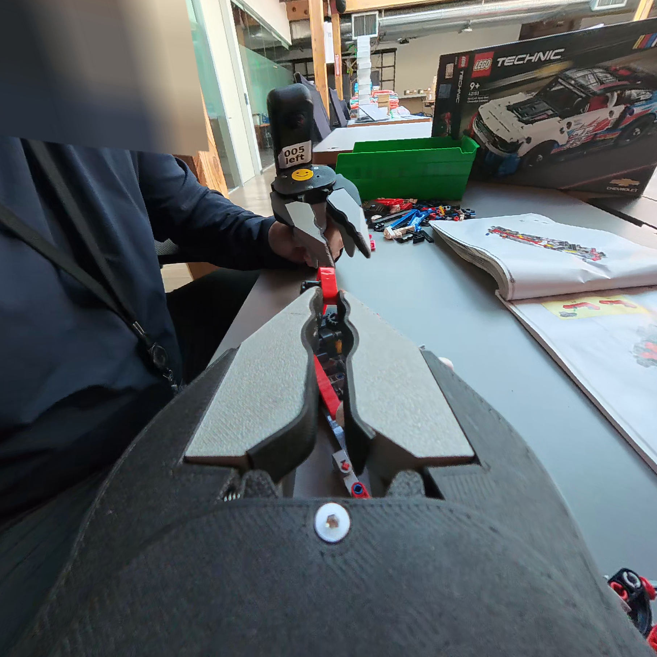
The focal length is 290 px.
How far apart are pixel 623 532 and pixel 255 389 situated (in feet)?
0.68

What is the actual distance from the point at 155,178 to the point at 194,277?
73.6cm

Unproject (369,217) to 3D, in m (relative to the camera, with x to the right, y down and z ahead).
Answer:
(0.083, -0.224, 0.580)

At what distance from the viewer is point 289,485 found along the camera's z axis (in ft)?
0.60

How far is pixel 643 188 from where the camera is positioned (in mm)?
548

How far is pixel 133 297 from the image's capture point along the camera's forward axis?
31.4 centimetres

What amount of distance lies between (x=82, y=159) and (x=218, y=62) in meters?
5.27

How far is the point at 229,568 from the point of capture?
4.6 centimetres

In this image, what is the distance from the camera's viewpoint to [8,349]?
212 mm

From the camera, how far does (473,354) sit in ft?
0.86

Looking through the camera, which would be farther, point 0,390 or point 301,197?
point 301,197

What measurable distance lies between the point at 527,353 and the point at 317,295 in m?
0.23

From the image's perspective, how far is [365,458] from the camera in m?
0.07

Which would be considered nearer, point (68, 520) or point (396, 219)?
point (68, 520)

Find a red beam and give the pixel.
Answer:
[327,286]

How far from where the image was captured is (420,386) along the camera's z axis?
8.2 cm

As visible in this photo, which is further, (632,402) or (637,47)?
(637,47)

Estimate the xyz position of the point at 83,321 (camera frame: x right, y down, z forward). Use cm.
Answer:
(-22.0, -0.7, 26.5)
